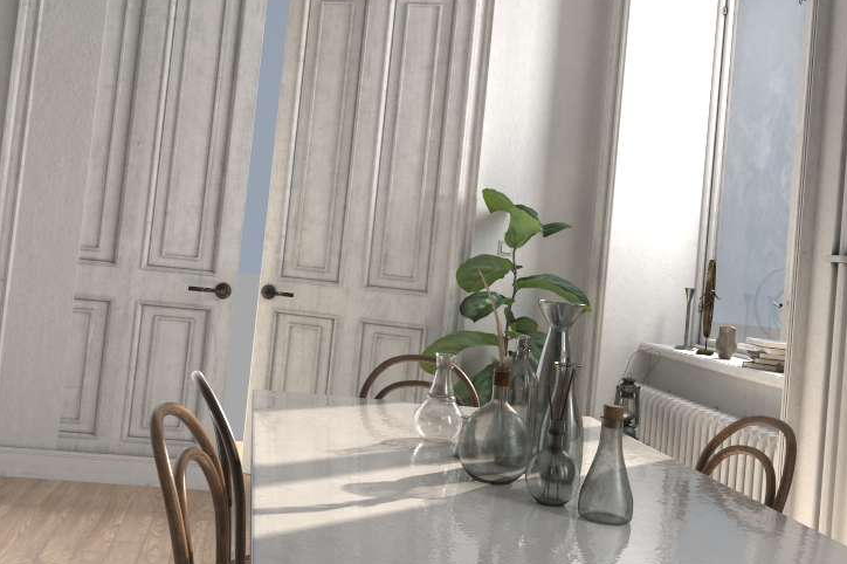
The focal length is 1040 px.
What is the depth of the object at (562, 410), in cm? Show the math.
Edge pixels: (576, 364), (580, 474)
Physical size ~ 24.1 cm
Size in pixels = sqrt((580 - 576)**2 + (474 - 364)**2) = 110 px
Depth = focal length * physical size / size in pixels = 1040 * 24.1 / 110 = 227.9 cm
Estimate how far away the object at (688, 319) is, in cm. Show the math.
Edge pixels: (688, 287), (683, 349)
Physical size ~ 30.1 cm
Size in pixels = sqrt((688 - 683)**2 + (349 - 287)**2) = 62 px
Depth = focal length * physical size / size in pixels = 1040 * 30.1 / 62 = 504.9 cm
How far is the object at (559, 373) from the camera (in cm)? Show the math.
Edge pixels: (578, 303), (578, 468)
Physical size ~ 39.9 cm
Size in pixels = 468 - 303 = 165 px
Depth = focal length * physical size / size in pixels = 1040 * 39.9 / 165 = 251.5 cm
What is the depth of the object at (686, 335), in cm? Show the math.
Edge pixels: (692, 287), (682, 349)
Physical size ~ 29.5 cm
Size in pixels = sqrt((692 - 682)**2 + (349 - 287)**2) = 63 px
Depth = focal length * physical size / size in pixels = 1040 * 29.5 / 63 = 487.0 cm
